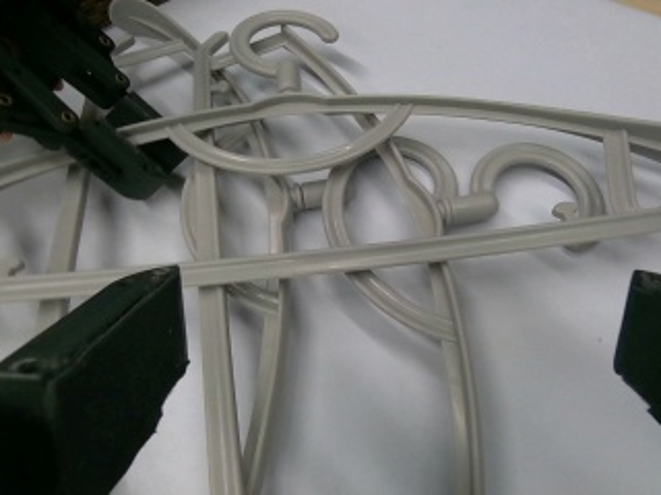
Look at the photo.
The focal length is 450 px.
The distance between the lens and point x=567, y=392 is 167 millimeters.
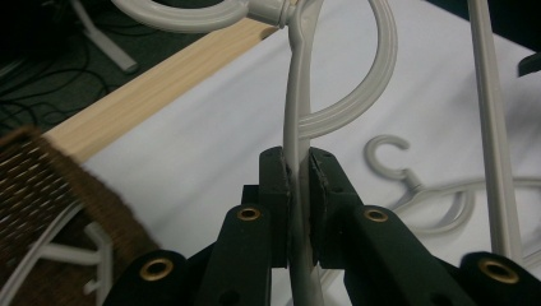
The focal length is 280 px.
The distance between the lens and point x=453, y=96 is 399 millimeters.
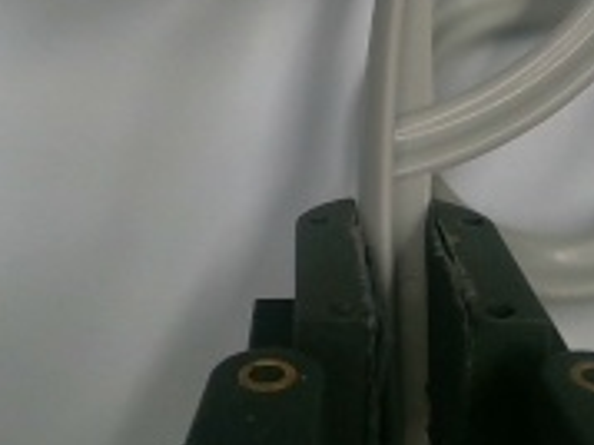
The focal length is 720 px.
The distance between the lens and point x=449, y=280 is 82 millimeters.
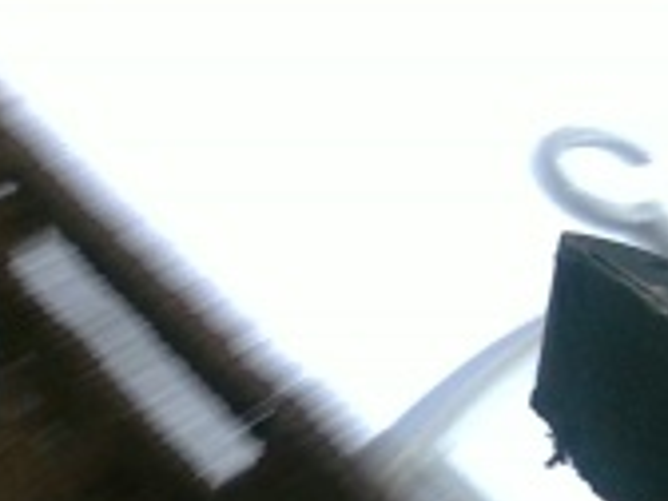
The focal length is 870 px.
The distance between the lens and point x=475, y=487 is 301 millimeters.
